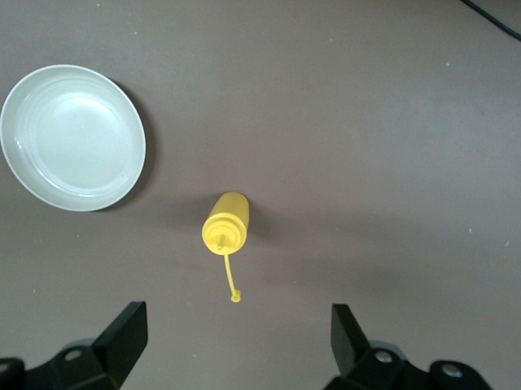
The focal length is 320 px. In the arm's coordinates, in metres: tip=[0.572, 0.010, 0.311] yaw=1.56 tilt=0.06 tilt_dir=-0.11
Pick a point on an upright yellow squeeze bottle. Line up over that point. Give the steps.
Upright yellow squeeze bottle: pixel (225, 223)
Where the gripper would land: (254, 200)
Offset right in the picture ≈ -0.027 m
Offset up in the picture ≈ 0.001 m
Picture right, in the arm's axes = (cos(yaw), sin(yaw)) = (cos(1.56), sin(1.56)) = (0.011, 1.000)
Picture up, in the arm's axes = (-sin(yaw), cos(yaw)) = (-1.000, 0.011)
Move = offset right * picture right + offset up * picture up = -0.027 * (0.011, 1.000) + 0.001 * (-1.000, 0.011) = (-0.001, -0.027) m
Goal = tip + move = (0.572, 0.010) + (-0.001, -0.027) = (0.571, -0.017) m
Distance to move = sqrt((-0.001)^2 + (-0.027)^2) = 0.027 m
Already lined up (within 0.02 m)? 0.027 >= 0.02, so no
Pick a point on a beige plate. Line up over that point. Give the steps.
Beige plate: pixel (72, 136)
Where the gripper would land: (254, 200)
Offset right in the picture ≈ -0.259 m
Offset up in the picture ≈ 0.096 m
Picture right, in the arm's axes = (cos(yaw), sin(yaw)) = (cos(1.56), sin(1.56)) = (0.011, 1.000)
Picture up, in the arm's axes = (-sin(yaw), cos(yaw)) = (-1.000, 0.011)
Move = offset right * picture right + offset up * picture up = -0.259 * (0.011, 1.000) + 0.096 * (-1.000, 0.011) = (-0.099, -0.258) m
Goal = tip + move = (0.572, 0.010) + (-0.099, -0.258) = (0.473, -0.248) m
Distance to move = sqrt((-0.099)^2 + (-0.258)^2) = 0.276 m
Already lined up (within 0.02 m)? 0.276 >= 0.02, so no
